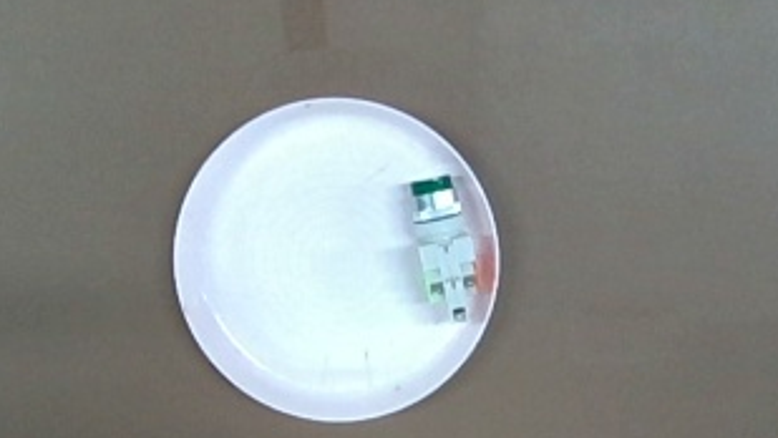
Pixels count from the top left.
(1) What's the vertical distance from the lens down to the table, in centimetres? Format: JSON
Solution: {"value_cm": 57.1}
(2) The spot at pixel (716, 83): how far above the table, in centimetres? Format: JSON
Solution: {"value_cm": 0.0}
